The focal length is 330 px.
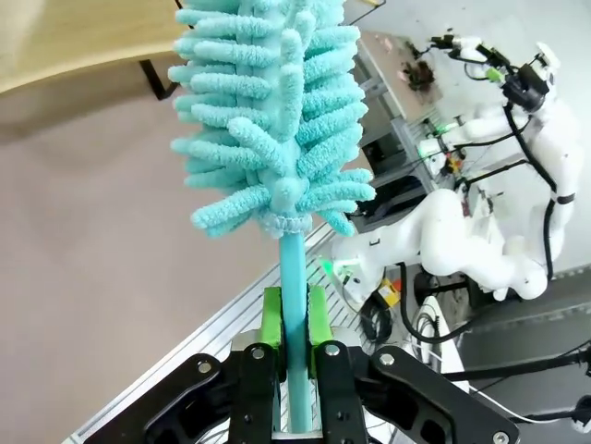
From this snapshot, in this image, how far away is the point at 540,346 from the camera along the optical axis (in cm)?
247.8

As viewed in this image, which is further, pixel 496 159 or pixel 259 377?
pixel 496 159

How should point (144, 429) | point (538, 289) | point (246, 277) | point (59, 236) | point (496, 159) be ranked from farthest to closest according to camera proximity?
point (496, 159), point (538, 289), point (246, 277), point (59, 236), point (144, 429)

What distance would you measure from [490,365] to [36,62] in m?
3.60

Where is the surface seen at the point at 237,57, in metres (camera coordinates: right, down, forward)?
(-0.018, -0.051, 0.092)

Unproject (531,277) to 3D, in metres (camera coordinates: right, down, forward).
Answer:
(0.654, 0.142, 0.774)

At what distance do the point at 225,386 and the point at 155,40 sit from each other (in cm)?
49.2

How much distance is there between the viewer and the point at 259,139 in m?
0.09

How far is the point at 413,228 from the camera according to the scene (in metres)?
0.87

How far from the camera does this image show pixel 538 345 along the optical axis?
8.229 ft

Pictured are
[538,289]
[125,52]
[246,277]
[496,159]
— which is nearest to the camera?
[125,52]

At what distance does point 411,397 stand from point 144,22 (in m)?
0.55

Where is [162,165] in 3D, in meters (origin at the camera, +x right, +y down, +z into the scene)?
(-0.240, -0.110, 0.556)

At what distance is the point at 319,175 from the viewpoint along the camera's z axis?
11.1 centimetres

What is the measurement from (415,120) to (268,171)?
1.93m

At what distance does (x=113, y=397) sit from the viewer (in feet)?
1.29

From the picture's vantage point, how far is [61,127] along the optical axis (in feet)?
1.42

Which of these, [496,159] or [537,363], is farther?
[496,159]

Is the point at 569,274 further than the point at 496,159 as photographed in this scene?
Yes

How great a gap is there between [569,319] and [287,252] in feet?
12.18

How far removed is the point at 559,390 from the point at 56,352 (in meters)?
3.22

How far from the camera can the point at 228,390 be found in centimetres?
9.4

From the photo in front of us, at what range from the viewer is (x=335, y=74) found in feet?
0.34
